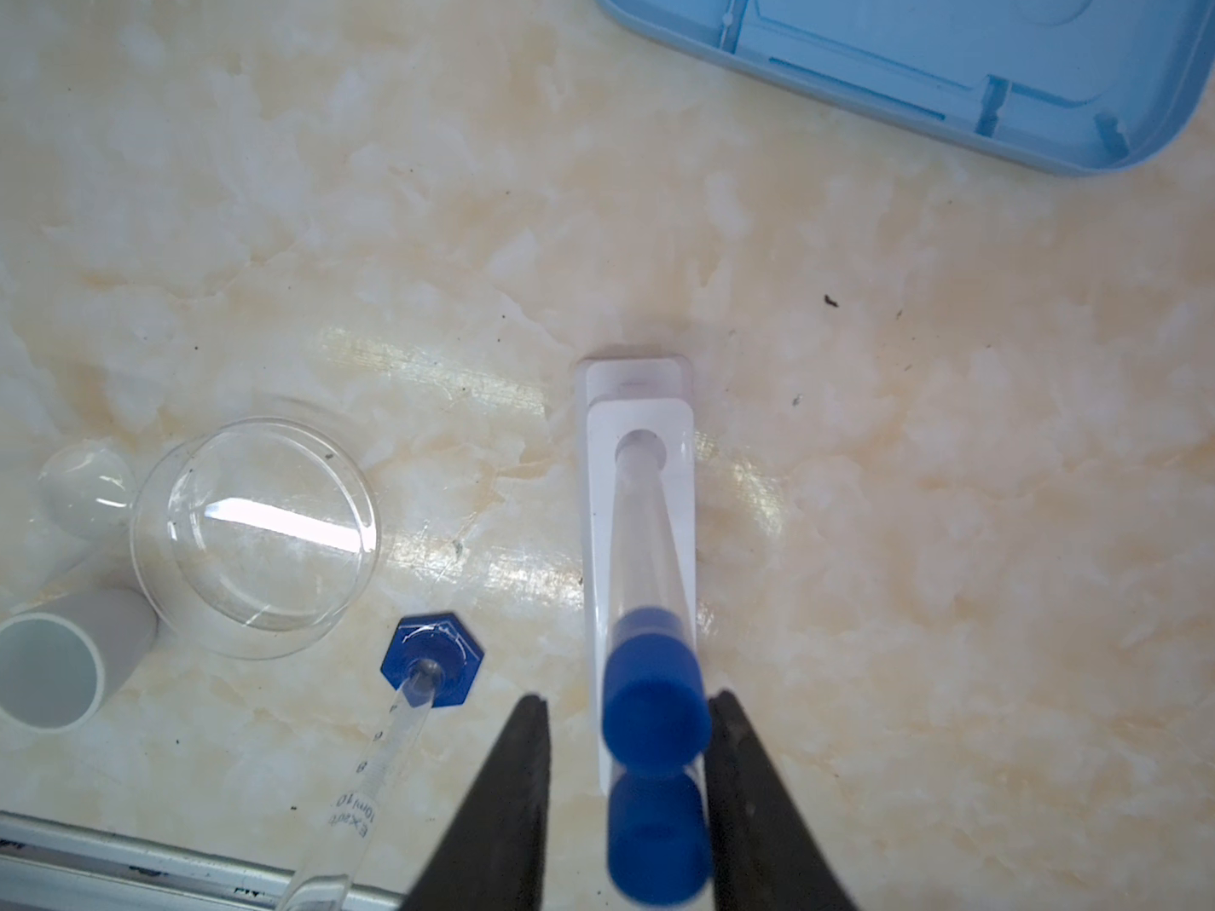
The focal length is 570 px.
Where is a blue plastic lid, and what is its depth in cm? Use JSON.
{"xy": [657, 721], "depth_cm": 7.6}
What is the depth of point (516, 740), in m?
0.081
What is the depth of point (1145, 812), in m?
0.276
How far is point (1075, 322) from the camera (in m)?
0.241
